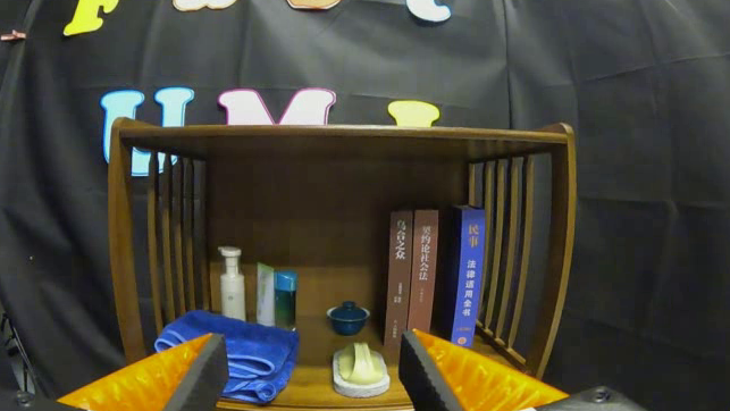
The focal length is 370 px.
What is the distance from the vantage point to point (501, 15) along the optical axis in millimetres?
1181

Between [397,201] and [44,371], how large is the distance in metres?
1.502

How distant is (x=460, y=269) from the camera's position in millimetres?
574

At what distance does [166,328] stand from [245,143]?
0.311 m

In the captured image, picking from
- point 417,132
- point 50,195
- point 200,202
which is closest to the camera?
point 417,132

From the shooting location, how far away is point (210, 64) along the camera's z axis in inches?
40.57

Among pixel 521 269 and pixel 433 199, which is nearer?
pixel 521 269

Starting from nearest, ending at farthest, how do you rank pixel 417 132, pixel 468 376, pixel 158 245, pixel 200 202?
pixel 468 376 < pixel 417 132 < pixel 158 245 < pixel 200 202

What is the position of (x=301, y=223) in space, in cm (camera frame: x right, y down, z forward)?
(-12.4, 4.0, 72.4)

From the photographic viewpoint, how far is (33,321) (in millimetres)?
884

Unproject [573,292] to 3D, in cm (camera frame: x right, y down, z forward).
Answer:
(62.0, 29.4, 94.4)

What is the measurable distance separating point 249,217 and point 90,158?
69.2cm

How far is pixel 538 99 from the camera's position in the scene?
109.0 centimetres

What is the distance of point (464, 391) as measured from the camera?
99 millimetres

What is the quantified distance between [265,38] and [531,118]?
0.927 metres

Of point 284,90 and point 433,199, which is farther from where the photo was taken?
point 284,90

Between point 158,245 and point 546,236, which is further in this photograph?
point 546,236

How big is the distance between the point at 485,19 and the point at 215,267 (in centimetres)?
128.9

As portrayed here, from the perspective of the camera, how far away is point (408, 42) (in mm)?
1129

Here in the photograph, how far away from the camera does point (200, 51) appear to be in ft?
3.349

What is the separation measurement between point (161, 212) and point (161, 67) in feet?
2.609

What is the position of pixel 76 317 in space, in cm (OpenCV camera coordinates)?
(-96.5, 46.4, 93.7)

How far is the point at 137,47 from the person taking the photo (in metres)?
0.963
